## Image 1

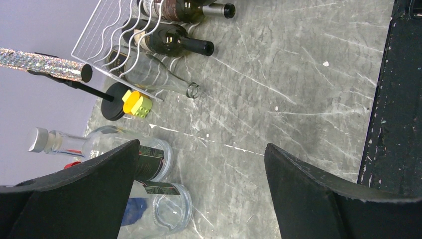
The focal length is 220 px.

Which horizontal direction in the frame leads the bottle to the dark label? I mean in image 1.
Right

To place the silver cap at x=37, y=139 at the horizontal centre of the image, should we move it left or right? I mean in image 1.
Right

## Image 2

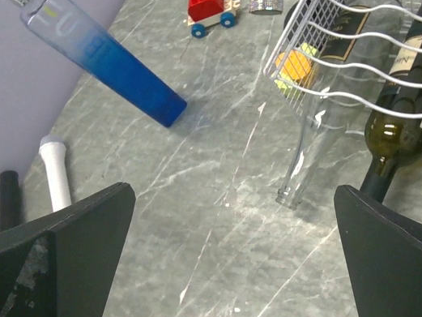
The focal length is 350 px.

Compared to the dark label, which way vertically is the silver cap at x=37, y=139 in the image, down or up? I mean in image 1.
Up

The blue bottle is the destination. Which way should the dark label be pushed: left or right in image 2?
Left

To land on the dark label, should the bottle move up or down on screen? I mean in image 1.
Down

